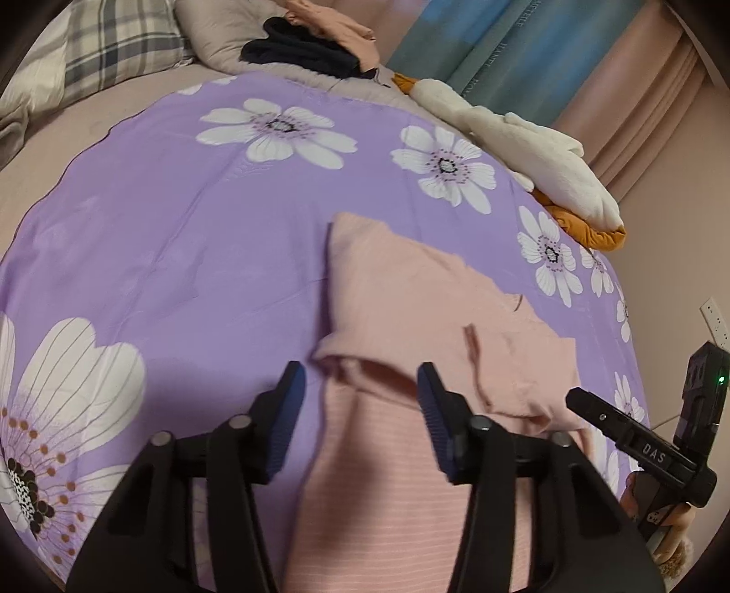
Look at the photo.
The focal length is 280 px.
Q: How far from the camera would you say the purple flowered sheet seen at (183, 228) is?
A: 18.1 cm
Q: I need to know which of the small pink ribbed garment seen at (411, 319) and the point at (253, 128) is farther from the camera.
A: The point at (253, 128)
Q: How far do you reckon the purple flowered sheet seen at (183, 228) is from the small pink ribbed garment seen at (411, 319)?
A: 20.0 cm
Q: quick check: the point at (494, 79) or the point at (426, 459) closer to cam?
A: The point at (426, 459)
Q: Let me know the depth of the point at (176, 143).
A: 23.1 cm
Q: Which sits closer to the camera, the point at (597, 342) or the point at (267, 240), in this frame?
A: The point at (267, 240)
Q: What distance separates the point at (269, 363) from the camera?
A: 15.8 cm
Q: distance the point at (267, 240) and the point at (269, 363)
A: 10.5 cm
